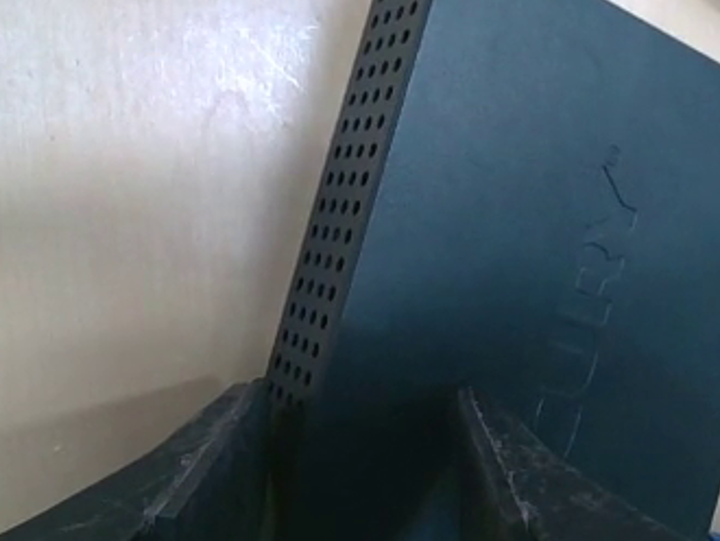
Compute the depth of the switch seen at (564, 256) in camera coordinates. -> Close to 6.1 inches.
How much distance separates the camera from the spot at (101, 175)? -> 5.7 inches, roughly.
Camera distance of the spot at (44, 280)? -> Around 5.6 inches.
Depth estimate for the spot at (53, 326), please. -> It's about 5.6 inches away.
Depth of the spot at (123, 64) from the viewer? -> Looks like 5.7 inches.
